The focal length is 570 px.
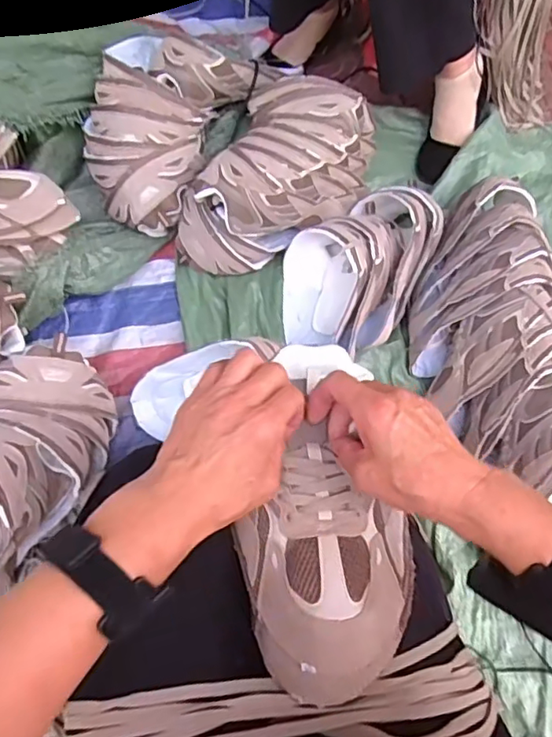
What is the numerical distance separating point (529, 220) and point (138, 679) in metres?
0.762

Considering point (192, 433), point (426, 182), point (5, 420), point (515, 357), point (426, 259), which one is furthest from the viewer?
point (426, 182)

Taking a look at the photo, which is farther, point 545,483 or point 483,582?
point 545,483

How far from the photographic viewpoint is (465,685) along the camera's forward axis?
1.350 ft

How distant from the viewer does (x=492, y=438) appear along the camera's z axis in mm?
763

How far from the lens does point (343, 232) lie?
80.7cm

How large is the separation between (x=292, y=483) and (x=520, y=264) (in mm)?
544

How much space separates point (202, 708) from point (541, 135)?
3.526ft

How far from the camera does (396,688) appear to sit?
0.387m

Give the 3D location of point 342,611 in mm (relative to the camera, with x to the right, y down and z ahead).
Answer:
(44, 162, 381)

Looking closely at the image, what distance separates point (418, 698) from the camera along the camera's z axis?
384mm

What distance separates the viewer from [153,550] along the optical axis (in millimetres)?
326

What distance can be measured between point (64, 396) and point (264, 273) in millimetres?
378

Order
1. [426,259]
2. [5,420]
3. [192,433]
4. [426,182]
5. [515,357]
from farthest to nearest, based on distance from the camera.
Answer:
[426,182]
[426,259]
[515,357]
[5,420]
[192,433]

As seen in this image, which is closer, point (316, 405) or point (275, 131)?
point (316, 405)

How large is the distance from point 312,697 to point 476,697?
0.407ft

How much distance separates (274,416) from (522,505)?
0.522 ft

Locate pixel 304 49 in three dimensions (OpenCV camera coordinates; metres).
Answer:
(0.051, -0.568, 1.017)

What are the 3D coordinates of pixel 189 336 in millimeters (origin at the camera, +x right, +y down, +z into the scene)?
(-134, -49, 887)

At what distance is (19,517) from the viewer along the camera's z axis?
0.633m

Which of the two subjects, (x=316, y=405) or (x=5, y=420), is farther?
(x=5, y=420)

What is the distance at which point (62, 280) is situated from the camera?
2.688 ft

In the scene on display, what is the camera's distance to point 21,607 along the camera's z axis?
28.9 cm
